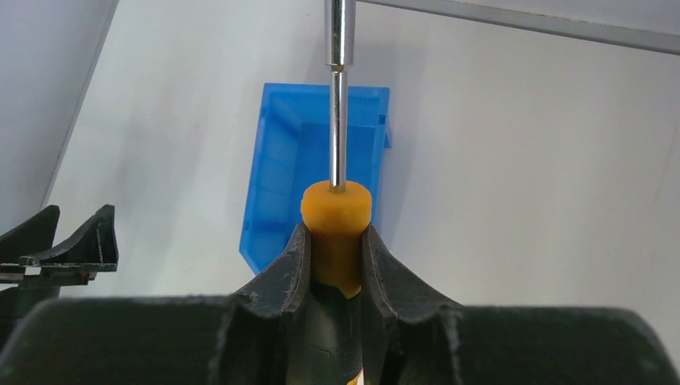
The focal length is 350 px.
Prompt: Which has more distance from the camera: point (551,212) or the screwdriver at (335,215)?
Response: point (551,212)

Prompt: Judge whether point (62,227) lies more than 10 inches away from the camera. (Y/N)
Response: Y

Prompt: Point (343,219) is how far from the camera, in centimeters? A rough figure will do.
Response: 12 centimeters

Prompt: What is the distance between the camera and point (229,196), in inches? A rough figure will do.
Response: 21 inches

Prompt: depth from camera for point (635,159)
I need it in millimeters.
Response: 424 millimeters

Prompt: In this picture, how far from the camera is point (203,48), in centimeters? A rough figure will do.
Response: 57 centimeters

